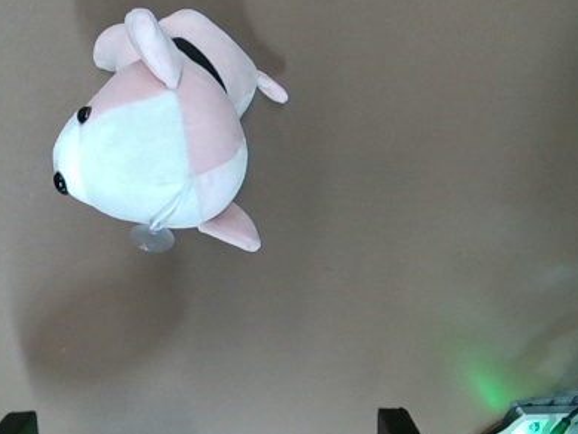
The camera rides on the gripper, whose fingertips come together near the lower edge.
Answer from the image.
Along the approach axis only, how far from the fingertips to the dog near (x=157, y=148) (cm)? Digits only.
16.1

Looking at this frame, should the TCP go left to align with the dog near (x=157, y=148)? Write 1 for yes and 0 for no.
1

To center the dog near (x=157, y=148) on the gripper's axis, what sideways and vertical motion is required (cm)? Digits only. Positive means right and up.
-3.6, 7.5

